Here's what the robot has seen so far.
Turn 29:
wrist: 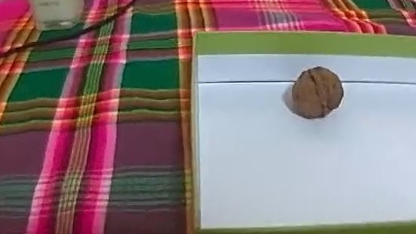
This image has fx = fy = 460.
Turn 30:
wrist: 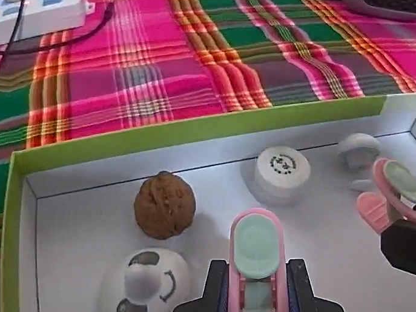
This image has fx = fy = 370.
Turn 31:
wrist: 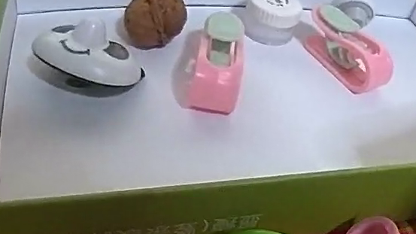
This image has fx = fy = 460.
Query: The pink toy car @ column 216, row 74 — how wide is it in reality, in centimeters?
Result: 1.8
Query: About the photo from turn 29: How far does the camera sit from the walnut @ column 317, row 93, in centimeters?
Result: 24.3
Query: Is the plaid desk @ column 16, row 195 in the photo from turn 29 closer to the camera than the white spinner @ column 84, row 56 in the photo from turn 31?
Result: No
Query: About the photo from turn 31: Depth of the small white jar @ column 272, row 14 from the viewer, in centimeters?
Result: 20.7
